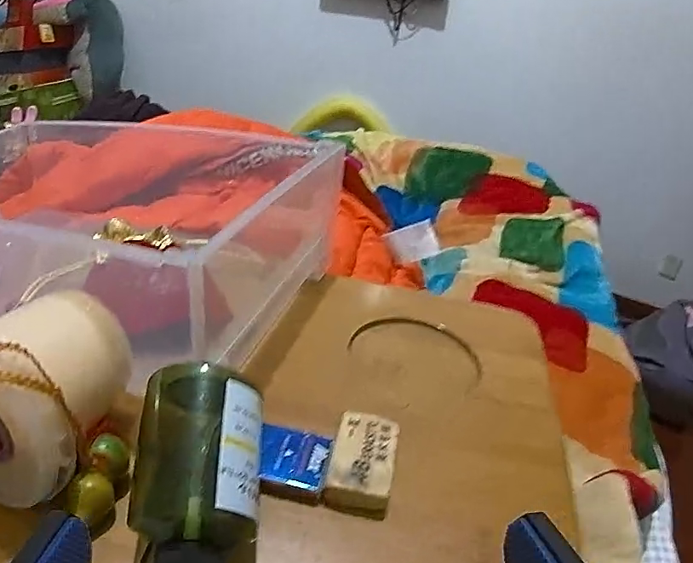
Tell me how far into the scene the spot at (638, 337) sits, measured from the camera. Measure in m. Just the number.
1.385

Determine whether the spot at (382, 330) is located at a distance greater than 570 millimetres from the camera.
no

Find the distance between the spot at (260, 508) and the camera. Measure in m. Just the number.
0.175

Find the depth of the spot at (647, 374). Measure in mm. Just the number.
1265

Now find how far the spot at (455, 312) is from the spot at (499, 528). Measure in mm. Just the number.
150

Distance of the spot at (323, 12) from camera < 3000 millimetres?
yes

